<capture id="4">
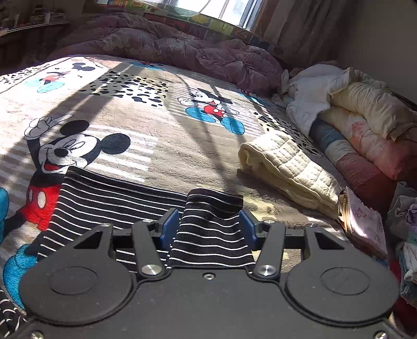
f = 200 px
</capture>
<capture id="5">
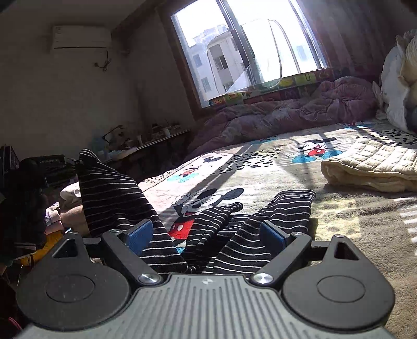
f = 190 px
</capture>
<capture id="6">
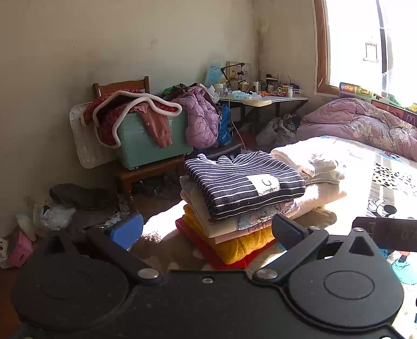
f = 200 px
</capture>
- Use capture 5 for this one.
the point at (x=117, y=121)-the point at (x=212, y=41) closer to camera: the point at (x=212, y=41)
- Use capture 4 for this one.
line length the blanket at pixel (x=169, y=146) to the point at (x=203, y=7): 51.3 inches
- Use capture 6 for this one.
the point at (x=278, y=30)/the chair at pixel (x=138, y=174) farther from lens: the point at (x=278, y=30)
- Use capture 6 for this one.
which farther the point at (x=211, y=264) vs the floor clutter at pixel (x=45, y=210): the floor clutter at pixel (x=45, y=210)
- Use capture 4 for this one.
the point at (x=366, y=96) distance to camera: 20.4 inches
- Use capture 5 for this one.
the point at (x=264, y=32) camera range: 52.9 inches
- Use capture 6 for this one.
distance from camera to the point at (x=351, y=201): 21.4 inches
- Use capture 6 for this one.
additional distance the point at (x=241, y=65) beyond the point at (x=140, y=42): 18.0 inches
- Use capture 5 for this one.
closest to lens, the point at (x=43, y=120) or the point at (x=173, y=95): the point at (x=43, y=120)
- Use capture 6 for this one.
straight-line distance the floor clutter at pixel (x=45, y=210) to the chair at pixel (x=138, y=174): 25.6 inches
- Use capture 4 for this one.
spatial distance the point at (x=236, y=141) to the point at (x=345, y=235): 13.8 inches
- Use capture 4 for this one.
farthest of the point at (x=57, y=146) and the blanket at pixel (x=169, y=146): the blanket at pixel (x=169, y=146)
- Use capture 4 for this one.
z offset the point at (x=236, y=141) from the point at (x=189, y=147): 3.8 inches
